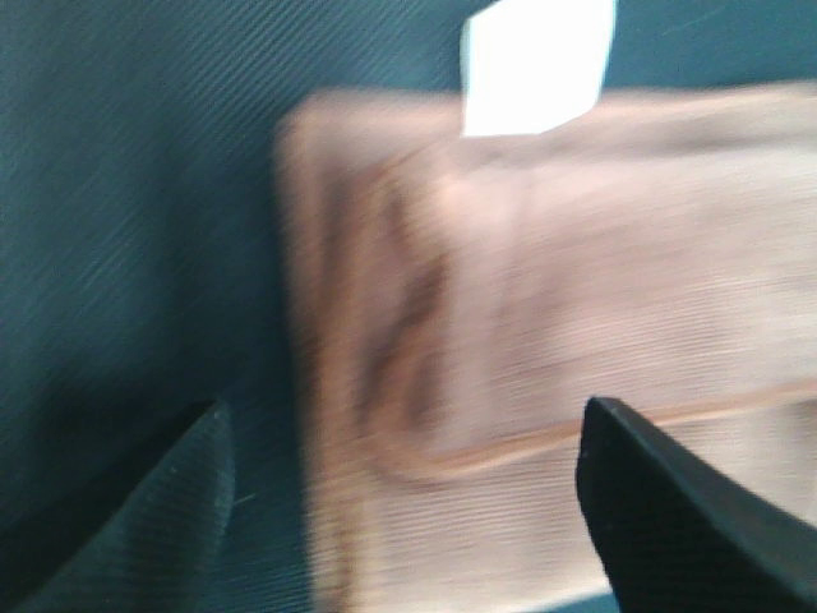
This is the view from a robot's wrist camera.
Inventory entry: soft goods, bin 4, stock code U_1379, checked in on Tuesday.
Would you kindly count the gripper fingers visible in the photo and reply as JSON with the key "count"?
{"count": 2}

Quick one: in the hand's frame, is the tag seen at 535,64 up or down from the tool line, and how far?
Up by 67 mm

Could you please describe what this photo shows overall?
A pinkish-brown item with raised, seam-like edges lies on a dark, finely ribbed surface, and a plain white tag-like piece is at its top edge. Two dark gripper fingers reach in from the bottom of the view. The picture is rather blurry, especially towards the right.

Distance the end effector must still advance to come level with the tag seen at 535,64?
60 mm

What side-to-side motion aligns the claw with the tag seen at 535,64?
Right by 32 mm

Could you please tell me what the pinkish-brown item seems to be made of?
It seems to be made of a soft, fabric-like material.

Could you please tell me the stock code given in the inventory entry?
The stock code is U_1379.

